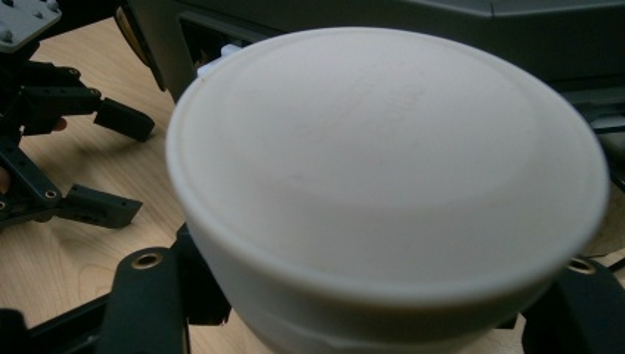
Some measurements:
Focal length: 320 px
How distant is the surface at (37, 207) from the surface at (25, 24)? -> I'd say 9.4 cm.
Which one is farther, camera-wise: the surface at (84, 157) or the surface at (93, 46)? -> Farther: the surface at (93, 46)
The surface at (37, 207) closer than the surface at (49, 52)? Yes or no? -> Yes.
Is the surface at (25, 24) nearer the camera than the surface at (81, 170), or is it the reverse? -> Should be the surface at (25, 24).
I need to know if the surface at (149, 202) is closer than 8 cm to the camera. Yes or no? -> No.
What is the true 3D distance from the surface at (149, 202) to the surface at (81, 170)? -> 7.1 cm
